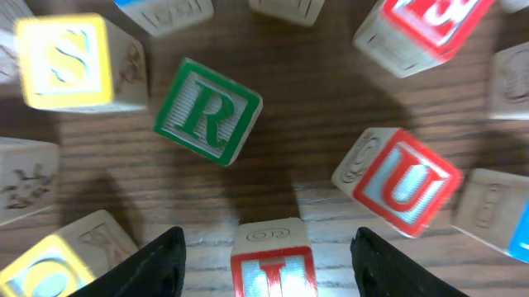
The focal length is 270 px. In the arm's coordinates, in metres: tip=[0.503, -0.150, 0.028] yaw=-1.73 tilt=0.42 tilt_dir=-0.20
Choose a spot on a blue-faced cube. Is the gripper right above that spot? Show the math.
Blue-faced cube: at (491, 218)
Going straight down, the gripper lands at: (263, 236)
Offset right in the image ~ 0.092 m
Offset up in the image ~ 0.007 m
Image right, in the arm's axes = (cos(yaw), sin(yaw)) = (cos(-1.73), sin(-1.73)) = (-0.159, -0.987)
Image up, in the arm's axes = (-sin(yaw), cos(yaw)) = (0.987, -0.159)
Move = offset right * image right + offset up * image up = 0.092 * (-0.159, -0.987) + 0.007 * (0.987, -0.159) = (-0.008, -0.092) m
Target = tip + move = (0.503, -0.150) + (-0.008, -0.092) = (0.495, -0.242) m
Distance to move = sqrt((-0.008)**2 + (-0.092)**2) = 0.092 m
Lined up (within 0.02 m)? 0.092 >= 0.02, so no
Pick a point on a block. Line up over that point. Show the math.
Block: at (210, 110)
Going straight down, the gripper lands at: (263, 236)
Offset right in the image ~ -0.019 m
Offset up in the image ~ 0.047 m
Image right, in the arm's axes = (cos(yaw), sin(yaw)) = (cos(-1.73), sin(-1.73)) = (-0.159, -0.987)
Image up, in the arm's axes = (-sin(yaw), cos(yaw)) = (0.987, -0.159)
Move = offset right * image right + offset up * image up = -0.019 * (-0.159, -0.987) + 0.047 * (0.987, -0.159) = (0.049, 0.011) m
Target = tip + move = (0.503, -0.150) + (0.049, 0.011) = (0.552, -0.139) m
Distance to move = sqrt(0.049**2 + 0.011**2) = 0.050 m
Already lined up (within 0.02 m)? 0.050 >= 0.02, so no
